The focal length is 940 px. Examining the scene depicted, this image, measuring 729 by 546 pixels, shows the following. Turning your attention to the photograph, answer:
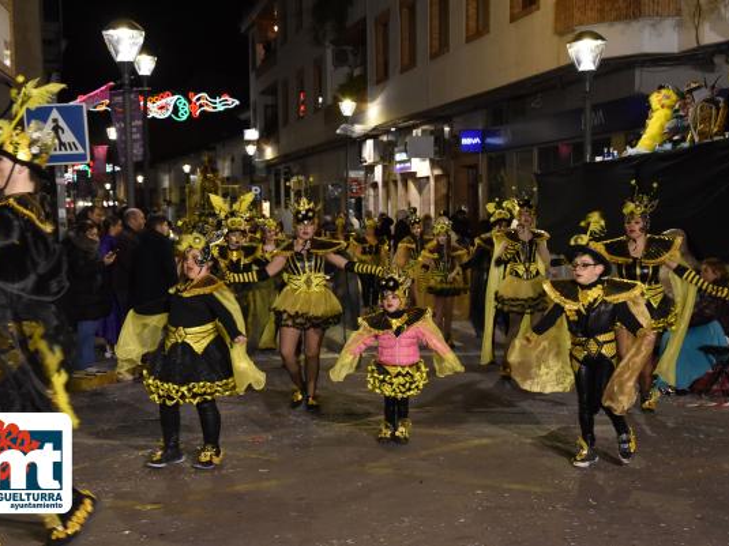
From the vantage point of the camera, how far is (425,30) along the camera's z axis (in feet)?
85.4

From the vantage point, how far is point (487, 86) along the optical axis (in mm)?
21838

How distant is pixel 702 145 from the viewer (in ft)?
35.0

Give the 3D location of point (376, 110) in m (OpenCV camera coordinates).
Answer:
(0.40, -5.31, 30.68)

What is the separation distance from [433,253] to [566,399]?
467cm

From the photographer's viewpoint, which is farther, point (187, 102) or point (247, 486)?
point (187, 102)

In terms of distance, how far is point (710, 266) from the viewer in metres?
10.1

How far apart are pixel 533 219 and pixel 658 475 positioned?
4.74m

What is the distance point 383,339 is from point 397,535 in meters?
2.57

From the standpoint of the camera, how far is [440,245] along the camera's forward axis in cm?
1446

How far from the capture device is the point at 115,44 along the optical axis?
1358 cm

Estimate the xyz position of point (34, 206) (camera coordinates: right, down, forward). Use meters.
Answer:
(-2.00, -0.41, 5.67)

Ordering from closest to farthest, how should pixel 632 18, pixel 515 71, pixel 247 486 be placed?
1. pixel 247 486
2. pixel 632 18
3. pixel 515 71

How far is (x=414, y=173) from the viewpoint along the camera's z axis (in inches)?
1185

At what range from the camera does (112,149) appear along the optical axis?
3777cm

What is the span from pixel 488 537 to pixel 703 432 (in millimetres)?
3583

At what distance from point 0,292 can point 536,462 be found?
4437mm

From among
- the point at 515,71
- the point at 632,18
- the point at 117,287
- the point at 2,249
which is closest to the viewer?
the point at 2,249

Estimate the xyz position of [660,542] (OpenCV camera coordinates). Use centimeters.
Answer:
(183, 167, 581)

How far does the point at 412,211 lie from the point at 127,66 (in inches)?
223

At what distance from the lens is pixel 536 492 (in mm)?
6870

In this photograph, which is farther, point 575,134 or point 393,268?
point 575,134

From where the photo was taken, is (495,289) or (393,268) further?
(495,289)
